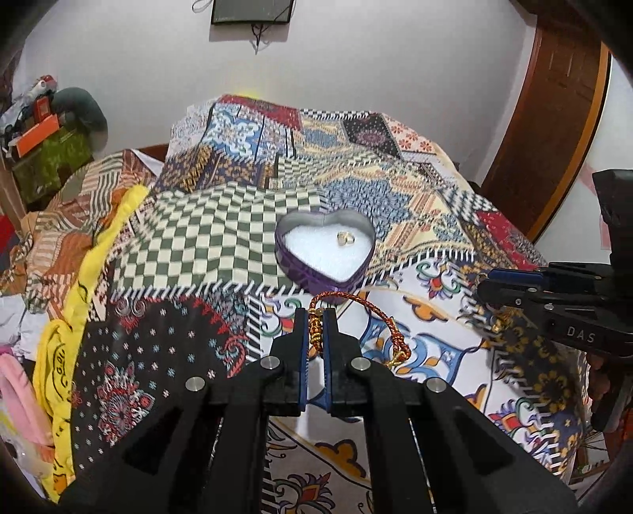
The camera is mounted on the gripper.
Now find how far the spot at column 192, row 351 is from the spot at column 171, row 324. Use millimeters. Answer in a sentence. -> The segment joining the spot at column 171, row 324 and the spot at column 192, row 351 has a length of 41 millimeters.
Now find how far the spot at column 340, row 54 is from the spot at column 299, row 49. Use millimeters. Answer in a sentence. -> The segment joining the spot at column 299, row 49 and the spot at column 340, row 54 has a length of 238 millimeters.
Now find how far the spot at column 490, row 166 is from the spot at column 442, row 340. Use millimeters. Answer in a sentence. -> The segment joining the spot at column 442, row 340 and the spot at column 490, row 166 has a length of 2343 millimeters.
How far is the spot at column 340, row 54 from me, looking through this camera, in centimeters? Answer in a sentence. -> The z-distance from the camera to the spot at column 340, row 54 is 102.1 centimeters.
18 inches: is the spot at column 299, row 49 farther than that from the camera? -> Yes
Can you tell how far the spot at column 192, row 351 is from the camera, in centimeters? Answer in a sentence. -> The distance from the camera to the spot at column 192, row 351 is 16.6 centimeters.
